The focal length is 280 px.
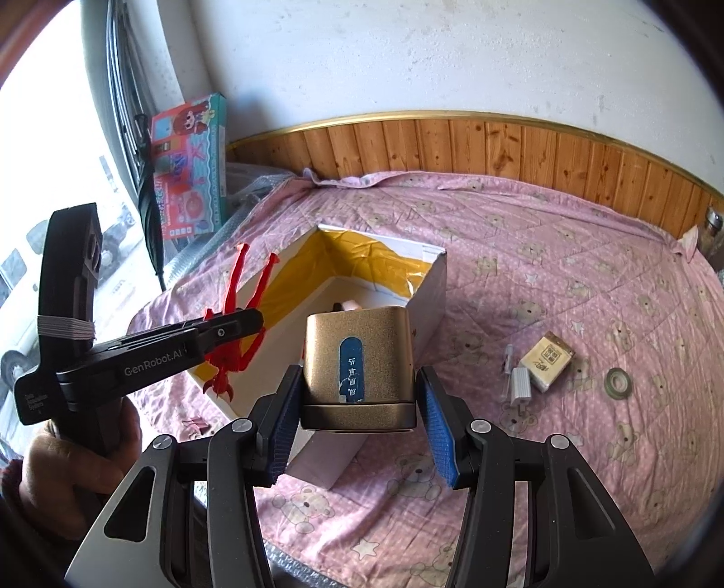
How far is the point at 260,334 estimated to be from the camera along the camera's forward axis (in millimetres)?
200

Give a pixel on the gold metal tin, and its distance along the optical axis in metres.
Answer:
[357, 357], 0.110 metres

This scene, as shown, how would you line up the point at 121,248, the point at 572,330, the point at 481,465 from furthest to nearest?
the point at 121,248 > the point at 572,330 > the point at 481,465

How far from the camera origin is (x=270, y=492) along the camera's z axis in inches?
10.19

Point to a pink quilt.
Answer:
(565, 253)

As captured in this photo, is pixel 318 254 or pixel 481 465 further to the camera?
pixel 318 254

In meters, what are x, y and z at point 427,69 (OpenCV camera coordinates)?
(0.168, -0.559, 0.489)

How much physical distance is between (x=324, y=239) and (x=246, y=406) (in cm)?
29.6

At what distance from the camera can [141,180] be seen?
2.098 ft

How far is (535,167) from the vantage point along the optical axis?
53.5 cm

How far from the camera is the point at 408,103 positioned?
1.908 ft

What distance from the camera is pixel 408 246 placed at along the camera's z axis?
0.369m

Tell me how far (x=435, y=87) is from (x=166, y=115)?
2.883 feet

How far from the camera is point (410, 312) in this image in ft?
0.945

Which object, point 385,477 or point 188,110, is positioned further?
point 188,110

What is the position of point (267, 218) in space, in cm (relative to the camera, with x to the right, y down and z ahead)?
(-27.2, -24.4, 77.6)

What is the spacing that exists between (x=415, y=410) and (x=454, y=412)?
1.9 cm

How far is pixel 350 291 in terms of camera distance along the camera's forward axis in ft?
1.619

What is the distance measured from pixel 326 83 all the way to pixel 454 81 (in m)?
0.363
